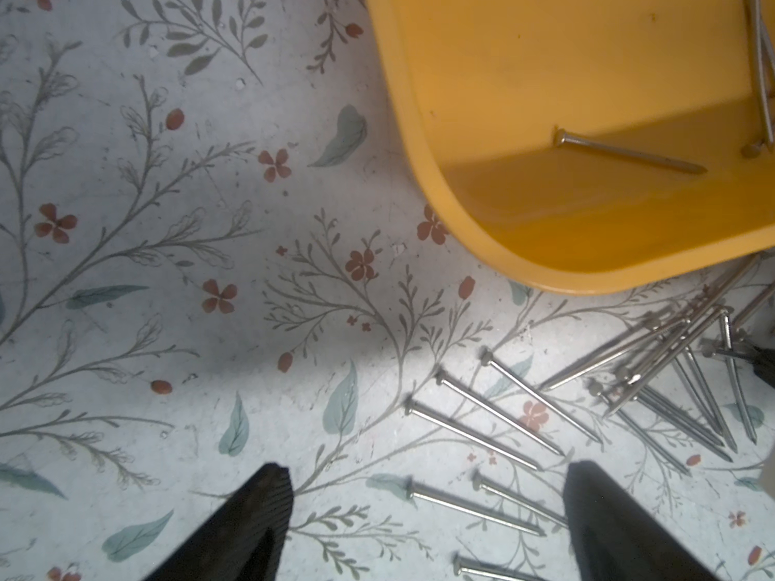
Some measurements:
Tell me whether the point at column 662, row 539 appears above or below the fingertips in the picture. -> below
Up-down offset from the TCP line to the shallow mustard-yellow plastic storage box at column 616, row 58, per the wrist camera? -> up by 101 mm
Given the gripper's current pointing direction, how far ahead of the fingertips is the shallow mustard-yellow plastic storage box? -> roughly 108 mm
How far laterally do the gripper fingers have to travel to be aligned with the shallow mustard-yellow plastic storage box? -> right by 81 mm
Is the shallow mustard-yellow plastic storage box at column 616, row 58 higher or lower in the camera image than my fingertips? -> higher
